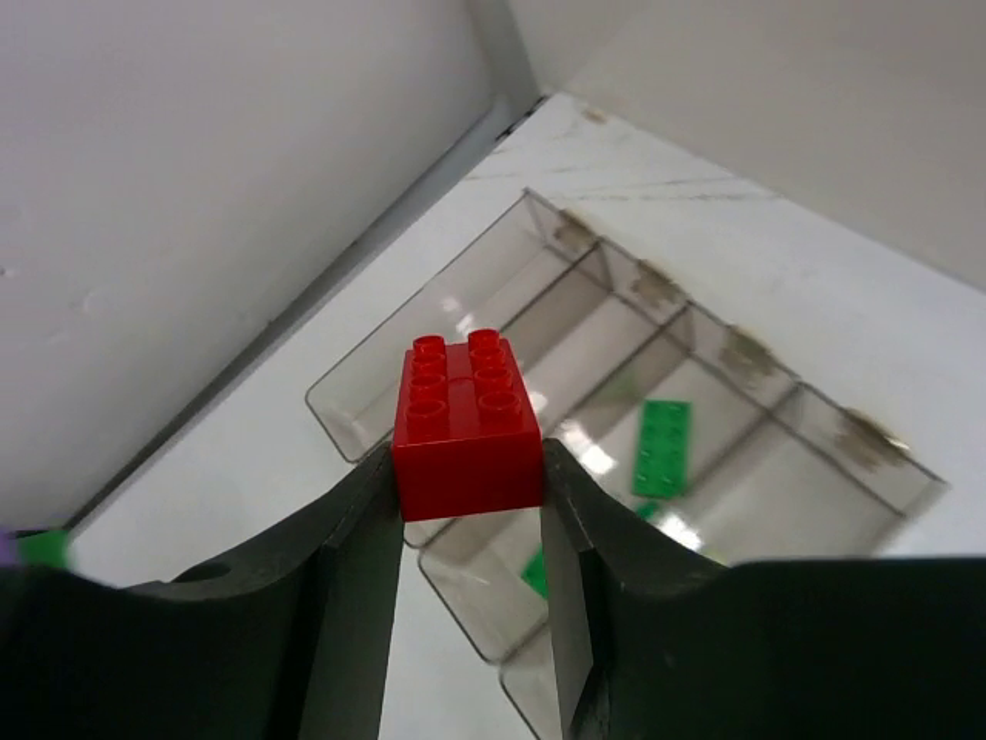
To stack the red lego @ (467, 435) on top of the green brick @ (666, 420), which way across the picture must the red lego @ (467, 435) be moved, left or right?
Right.
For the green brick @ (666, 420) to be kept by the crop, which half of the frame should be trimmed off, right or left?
Left.
